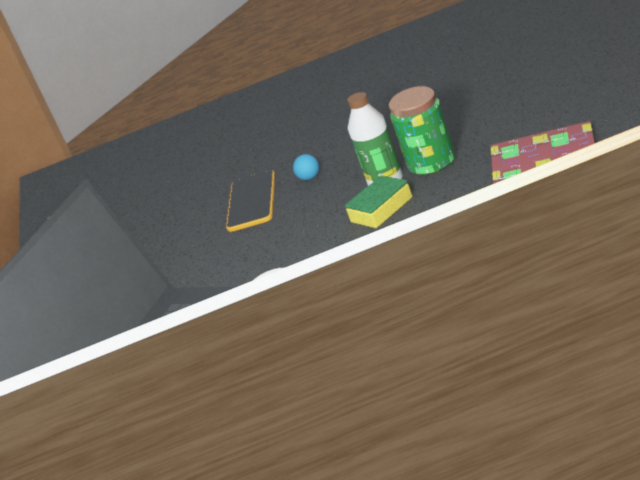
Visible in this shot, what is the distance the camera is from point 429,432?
1.183 metres

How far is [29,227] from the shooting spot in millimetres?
2310

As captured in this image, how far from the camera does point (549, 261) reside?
3.681 feet

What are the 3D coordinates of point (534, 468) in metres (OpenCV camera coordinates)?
(0.208, 0.222, 1.230)

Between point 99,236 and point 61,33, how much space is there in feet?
10.006

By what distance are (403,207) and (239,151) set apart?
457 millimetres

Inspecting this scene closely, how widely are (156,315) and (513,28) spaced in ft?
2.985

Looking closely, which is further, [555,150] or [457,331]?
[555,150]

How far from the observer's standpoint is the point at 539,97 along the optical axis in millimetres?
2093

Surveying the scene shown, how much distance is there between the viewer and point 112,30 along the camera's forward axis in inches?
193.85

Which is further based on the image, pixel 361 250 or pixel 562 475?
pixel 562 475

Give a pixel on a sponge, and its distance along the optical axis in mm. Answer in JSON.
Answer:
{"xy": [378, 201], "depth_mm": 1914}

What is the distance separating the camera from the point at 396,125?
77.43 inches

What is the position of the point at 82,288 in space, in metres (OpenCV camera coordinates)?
(-0.338, 0.069, 1.806)

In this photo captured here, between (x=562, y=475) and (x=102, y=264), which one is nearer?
(x=562, y=475)

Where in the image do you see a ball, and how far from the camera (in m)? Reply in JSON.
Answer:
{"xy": [306, 167], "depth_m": 2.085}

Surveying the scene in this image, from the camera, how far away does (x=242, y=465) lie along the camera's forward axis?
3.796 feet

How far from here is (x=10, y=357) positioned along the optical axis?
1.682 metres

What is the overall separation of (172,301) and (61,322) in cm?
20.1
